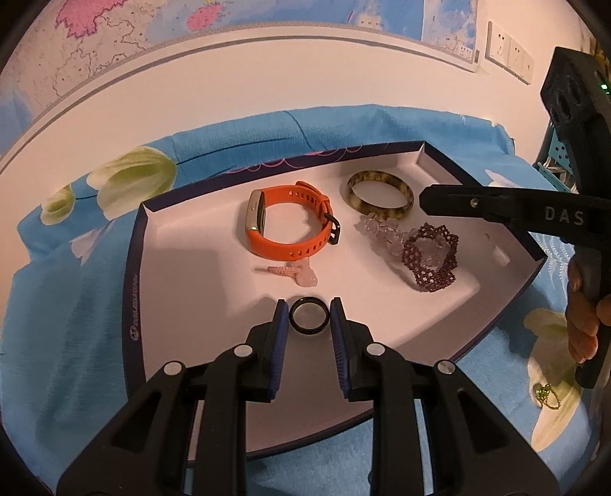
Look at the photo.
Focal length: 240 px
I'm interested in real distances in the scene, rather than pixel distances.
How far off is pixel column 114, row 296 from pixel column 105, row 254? I get 0.052 meters.
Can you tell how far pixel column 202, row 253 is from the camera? That's 0.159 meters.
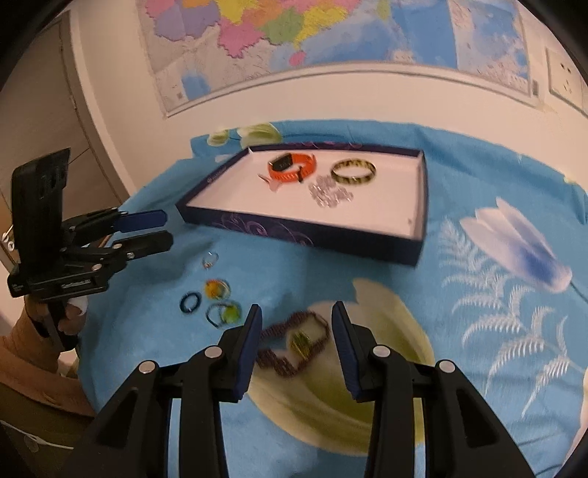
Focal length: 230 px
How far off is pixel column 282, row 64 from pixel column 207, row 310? I get 0.434 meters.
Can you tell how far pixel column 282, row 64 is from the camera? That's 0.315 meters.
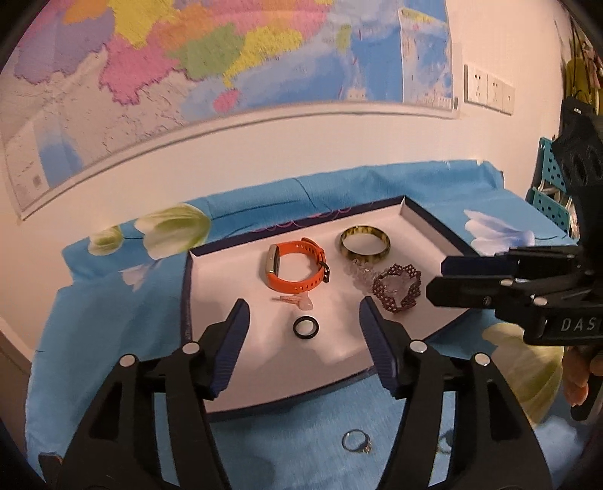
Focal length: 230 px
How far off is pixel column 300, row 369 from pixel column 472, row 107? I get 0.570 meters.
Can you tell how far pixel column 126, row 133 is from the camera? That's 0.228 meters.
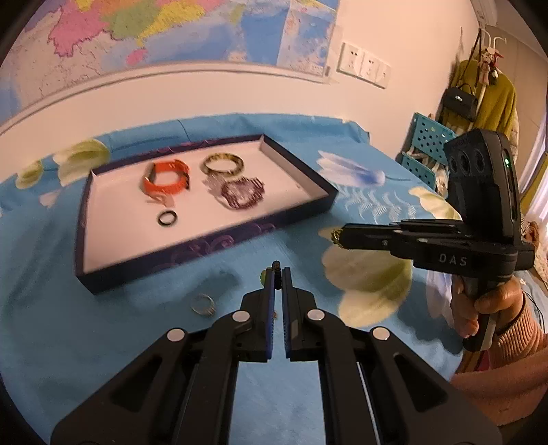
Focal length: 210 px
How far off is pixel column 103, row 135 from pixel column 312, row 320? I get 0.408 meters.
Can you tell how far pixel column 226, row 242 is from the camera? That's 0.194 meters.
